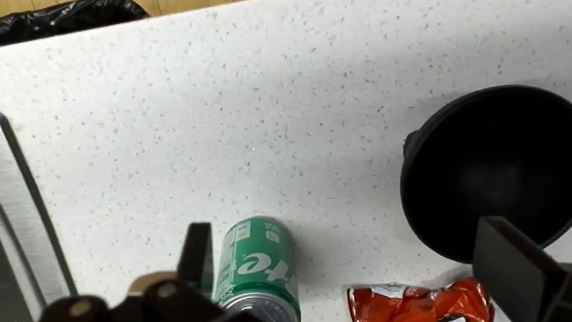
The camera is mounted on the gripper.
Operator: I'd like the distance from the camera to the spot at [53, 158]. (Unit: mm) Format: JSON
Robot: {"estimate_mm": 364}
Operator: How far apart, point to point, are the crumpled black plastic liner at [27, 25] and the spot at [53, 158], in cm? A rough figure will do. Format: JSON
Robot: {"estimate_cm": 42}
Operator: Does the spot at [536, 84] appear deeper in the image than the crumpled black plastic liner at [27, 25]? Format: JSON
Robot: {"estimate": false}
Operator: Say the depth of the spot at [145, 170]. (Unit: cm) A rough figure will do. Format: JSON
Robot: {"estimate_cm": 37}
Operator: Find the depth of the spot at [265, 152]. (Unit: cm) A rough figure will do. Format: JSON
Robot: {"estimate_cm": 37}
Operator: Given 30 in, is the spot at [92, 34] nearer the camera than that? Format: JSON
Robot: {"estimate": true}
